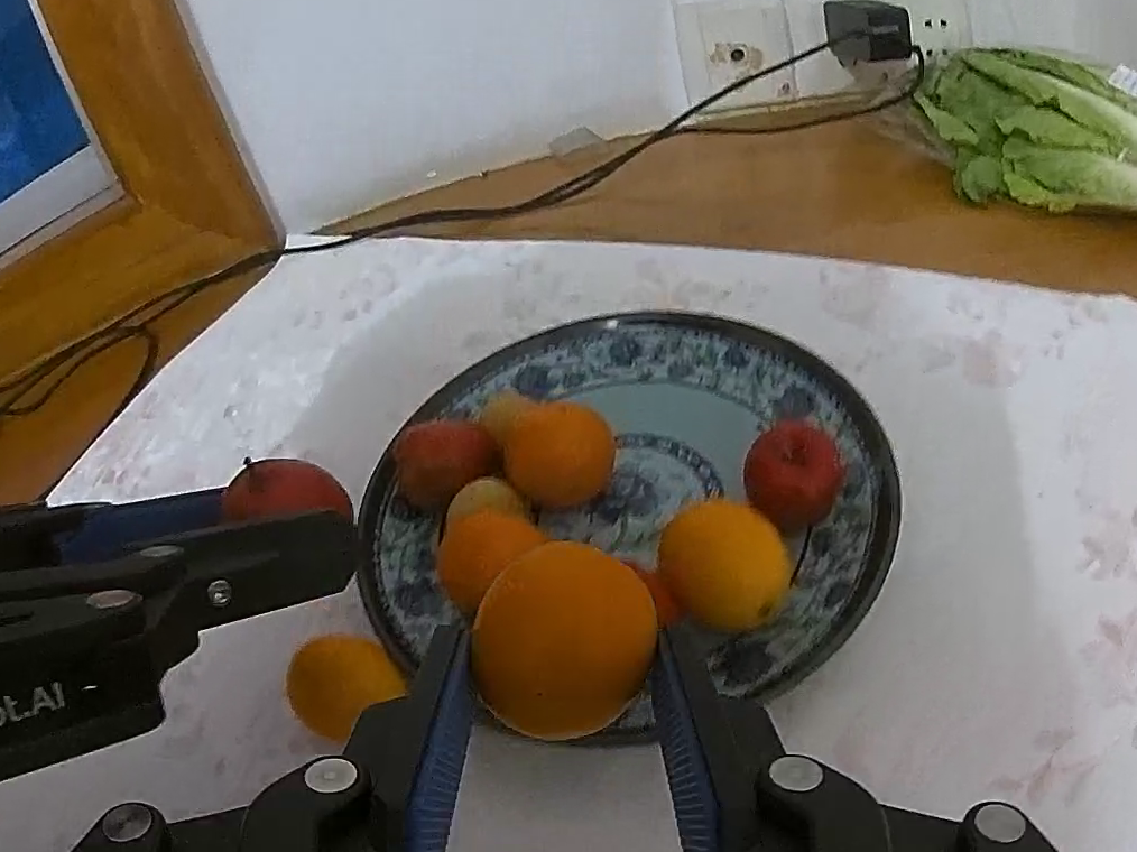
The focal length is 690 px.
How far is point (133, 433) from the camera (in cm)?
33.6
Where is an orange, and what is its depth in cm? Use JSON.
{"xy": [563, 632], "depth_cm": 10.6}
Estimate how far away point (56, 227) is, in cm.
45.4
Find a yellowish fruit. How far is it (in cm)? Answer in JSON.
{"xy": [724, 562], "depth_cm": 17.1}
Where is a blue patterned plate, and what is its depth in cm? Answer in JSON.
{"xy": [687, 389], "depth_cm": 25.8}
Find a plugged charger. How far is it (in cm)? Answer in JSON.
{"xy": [868, 30], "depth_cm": 36.4}
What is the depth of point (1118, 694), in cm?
14.0
